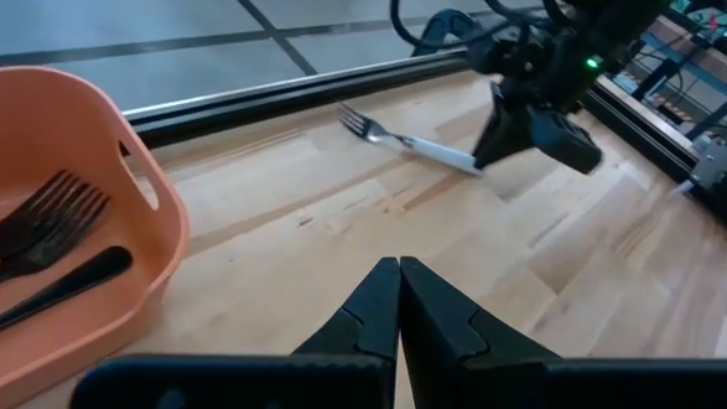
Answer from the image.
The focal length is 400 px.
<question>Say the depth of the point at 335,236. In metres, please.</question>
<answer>Roughly 0.305 metres from the viewpoint.</answer>
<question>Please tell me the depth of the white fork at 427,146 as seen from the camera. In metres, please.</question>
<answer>It's about 0.408 metres away.</answer>
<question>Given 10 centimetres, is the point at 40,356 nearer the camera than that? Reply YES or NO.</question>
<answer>NO.</answer>
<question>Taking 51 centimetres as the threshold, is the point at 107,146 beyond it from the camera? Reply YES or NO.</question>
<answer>NO.</answer>
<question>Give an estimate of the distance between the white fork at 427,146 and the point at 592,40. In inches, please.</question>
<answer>About 6.5 inches, straight-line.</answer>
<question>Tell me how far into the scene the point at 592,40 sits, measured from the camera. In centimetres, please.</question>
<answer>Estimated at 30.4 centimetres.</answer>
